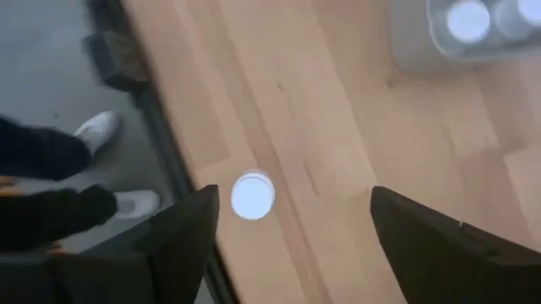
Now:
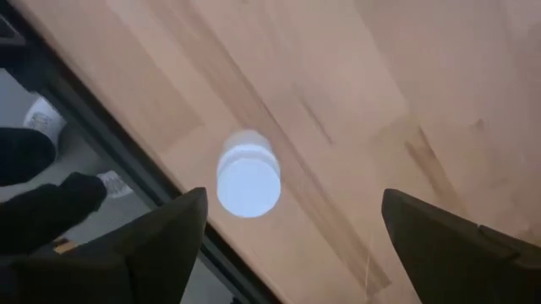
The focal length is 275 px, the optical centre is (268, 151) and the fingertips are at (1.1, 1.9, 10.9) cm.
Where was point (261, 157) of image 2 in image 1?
[264, 180]
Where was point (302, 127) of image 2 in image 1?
[298, 177]
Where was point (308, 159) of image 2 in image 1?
[297, 201]
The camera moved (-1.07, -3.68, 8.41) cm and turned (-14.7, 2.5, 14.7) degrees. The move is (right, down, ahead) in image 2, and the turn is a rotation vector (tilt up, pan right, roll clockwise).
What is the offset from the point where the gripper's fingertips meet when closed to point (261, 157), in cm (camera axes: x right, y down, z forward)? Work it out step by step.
Match in image 1: (264, 180)
Lens distortion: small
Corrected for the turn = (264, 180) rotated by (14.7, -2.5, -14.7) degrees = (250, 111)
Disparity in y = 111 - 157 = -46 px
Pixels from centre = 111 - 151 = -40 px
Depth = (focal length × move down - pixels from centre × move ahead) / disparity = (275 × (-3.68) - (-40) × 8.41) / (-46) = (-1012 - (-336.4)) / (-46) = -675.6 / (-46) = 14.7 cm
Right of the camera = (x - centre x) × depth / focal length = (261 - 268) × 14.7 / 275 = -0.4 cm
Down from the camera = (y - centre y) × depth / focal length = (157 - 151) × 14.7 / 275 = 0.3 cm
Offset = (right, down, depth) - fingertips = (-0.4, 0.3, 14.7) - (1.1, 1.9, 10.9) = (-1.5, -1.6, 3.8) cm
Would the fingertips close on that exact spot? no
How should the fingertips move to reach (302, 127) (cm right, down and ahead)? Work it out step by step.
Match in image 1: (298, 177)
Lens distortion: small
Corrected for the turn = (298, 177) rotated by (14.7, -2.5, -14.7) degrees = (283, 100)
Disparity in y = 100 - 127 = -27 px
Pixels from centre = 100 - 151 = -51 px
Depth = (focal length × move down - pixels from centre × move ahead) / disparity = (275 × (-3.68) - (-51) × 8.41) / (-27) = (-1012 - (-428.91)) / (-27) = -583.09 / (-27) = 21.6 cm
Right of the camera = (x - centre x) × depth / focal length = (302 - 268) × 21.6 / 275 = 2.7 cm
Down from the camera = (y - centre y) × depth / focal length = (127 - 151) × 21.6 / 275 = -1.9 cm
Offset = (right, down, depth) - fingertips = (2.7, -1.9, 21.6) - (1.1, 1.9, 10.9) = (1.6, -3.8, 10.7) cm
Would the fingertips close on that exact spot? no
